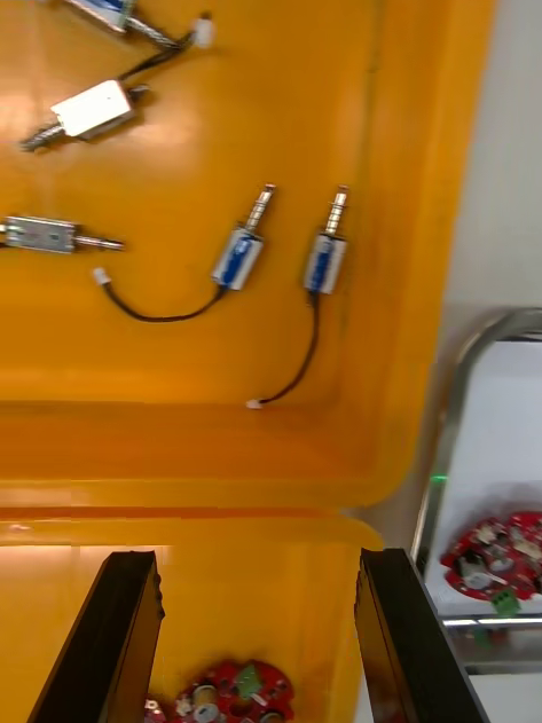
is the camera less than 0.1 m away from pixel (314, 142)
no
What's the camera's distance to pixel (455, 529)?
approx. 0.306 m
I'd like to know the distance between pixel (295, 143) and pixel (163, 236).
approx. 0.079 m
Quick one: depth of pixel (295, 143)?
approx. 0.215 m
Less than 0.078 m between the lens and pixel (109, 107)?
no
